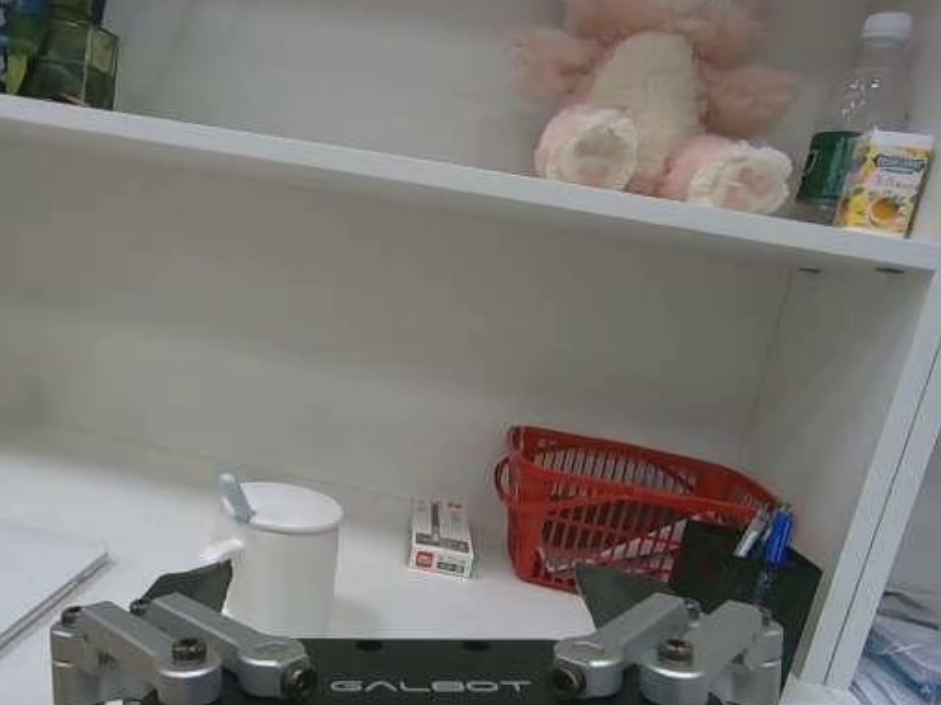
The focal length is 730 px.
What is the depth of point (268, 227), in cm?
81.0
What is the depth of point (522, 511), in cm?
65.8
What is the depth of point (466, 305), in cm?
79.4
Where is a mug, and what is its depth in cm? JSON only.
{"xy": [277, 544], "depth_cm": 46.6}
